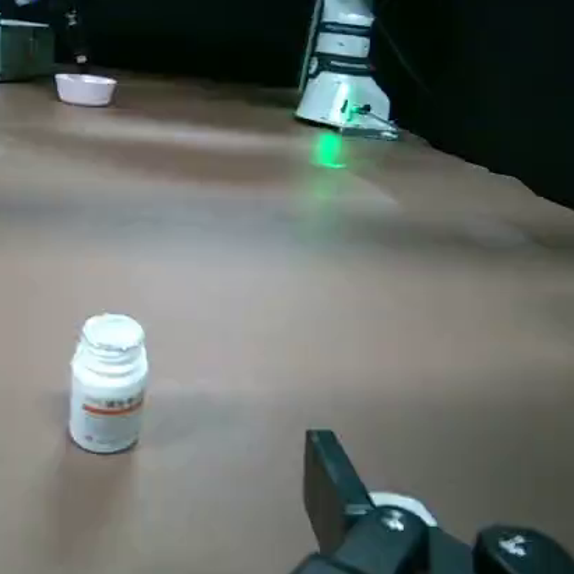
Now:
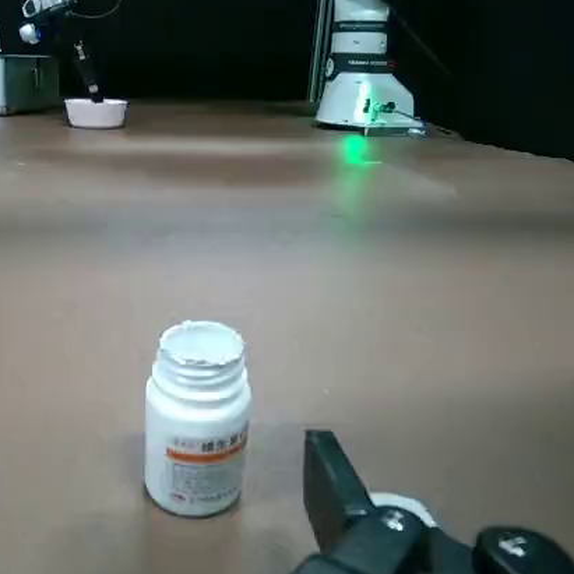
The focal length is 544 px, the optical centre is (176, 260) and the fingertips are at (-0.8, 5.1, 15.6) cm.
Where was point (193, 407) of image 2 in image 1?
[102, 377]
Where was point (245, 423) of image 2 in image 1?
[140, 391]
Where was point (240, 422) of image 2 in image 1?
[136, 389]
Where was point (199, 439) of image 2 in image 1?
[105, 399]
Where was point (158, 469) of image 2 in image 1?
[77, 418]
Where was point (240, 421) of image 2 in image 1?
[136, 388]
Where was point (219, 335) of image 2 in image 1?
[126, 327]
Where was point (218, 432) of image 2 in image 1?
[118, 395]
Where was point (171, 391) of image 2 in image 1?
[88, 365]
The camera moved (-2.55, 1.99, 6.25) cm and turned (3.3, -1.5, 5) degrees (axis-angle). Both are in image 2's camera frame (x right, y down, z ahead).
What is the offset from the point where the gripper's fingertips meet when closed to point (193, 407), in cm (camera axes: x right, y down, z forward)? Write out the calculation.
In image 1: (102, 377)
Lens distortion: small
Corrected for the turn = (102, 377) rotated by (-3.3, 1.5, -5) degrees = (127, 415)
Shift in x = 127 - 193 = -66 px
Pixels from centre = 127 - 176 = -49 px
Depth = (focal length · move right - pixels from centre · move ahead) / shift = (544 · (-2.55) - (-49) · 6.25) / (-66) = (-1387.2 - (-306.25)) / (-66) = -1080.95 / (-66) = 16.4 cm
Right of the camera = (x - centre x) · depth / focal length = (193 - 176) · 16.4 / 544 = 0.5 cm
Down from the camera = (y - centre y) · depth / focal length = (407 - 260) · 16.4 / 544 = 4.4 cm
Offset = (right, down, depth) - fingertips = (0.5, 4.4, 16.4) - (-0.8, 5.1, 15.6) = (1.3, -0.7, 0.8) cm
Between the fingers? maybe
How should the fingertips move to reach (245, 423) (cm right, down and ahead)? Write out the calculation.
In image 1: (140, 391)
Lens distortion: small
Corrected for the turn = (140, 391) rotated by (-3.3, 1.5, -5) degrees = (167, 427)
Shift in x = 167 - 245 = -78 px
Pixels from centre = 167 - 176 = -9 px
Depth = (focal length · move right - pixels from centre · move ahead) / shift = (544 · (-2.55) - (-9) · 6.25) / (-78) = (-1387.2 - (-56.25)) / (-78) = -1330.95 / (-78) = 17.1 cm
Right of the camera = (x - centre x) · depth / focal length = (245 - 176) · 17.1 / 544 = 2.2 cm
Down from the camera = (y - centre y) · depth / focal length = (423 - 260) · 17.1 / 544 = 5.1 cm
Offset = (right, down, depth) - fingertips = (2.2, 5.1, 17.1) - (-0.8, 5.1, 15.6) = (3.0, 0.0, 1.5) cm
Between the fingers? no
